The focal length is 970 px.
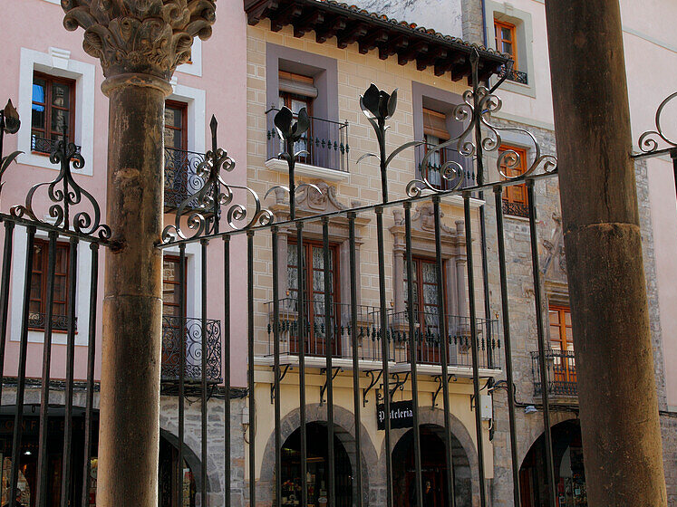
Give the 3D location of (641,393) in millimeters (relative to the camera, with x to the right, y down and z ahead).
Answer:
(936, 434, 3036)

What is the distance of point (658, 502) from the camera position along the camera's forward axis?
9.80 ft

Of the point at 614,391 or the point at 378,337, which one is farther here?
the point at 378,337

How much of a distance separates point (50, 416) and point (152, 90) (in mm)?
12941

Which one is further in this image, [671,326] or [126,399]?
[671,326]

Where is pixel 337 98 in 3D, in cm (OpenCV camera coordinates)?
(-2, -307, 1913)

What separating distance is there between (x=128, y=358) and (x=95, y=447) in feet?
41.7

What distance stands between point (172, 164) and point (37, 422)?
4975 mm

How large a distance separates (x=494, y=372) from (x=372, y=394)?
9.15 ft

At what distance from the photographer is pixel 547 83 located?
22527 mm

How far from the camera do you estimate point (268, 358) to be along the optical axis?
55.5ft

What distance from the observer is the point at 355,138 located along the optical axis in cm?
1928

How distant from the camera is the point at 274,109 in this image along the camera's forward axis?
1722cm

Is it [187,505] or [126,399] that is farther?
[187,505]

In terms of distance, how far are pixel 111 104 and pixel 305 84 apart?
15020 mm

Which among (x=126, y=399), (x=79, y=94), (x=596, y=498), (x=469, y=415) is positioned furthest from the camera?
(x=469, y=415)

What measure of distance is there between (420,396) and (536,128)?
7.00m

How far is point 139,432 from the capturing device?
401 centimetres

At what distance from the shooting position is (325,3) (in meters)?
18.2

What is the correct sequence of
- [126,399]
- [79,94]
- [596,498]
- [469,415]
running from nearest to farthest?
[596,498]
[126,399]
[79,94]
[469,415]

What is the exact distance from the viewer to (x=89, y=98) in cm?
1594

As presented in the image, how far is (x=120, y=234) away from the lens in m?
4.19

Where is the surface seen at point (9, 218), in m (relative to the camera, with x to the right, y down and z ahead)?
(-1.30, -0.14, 3.76)
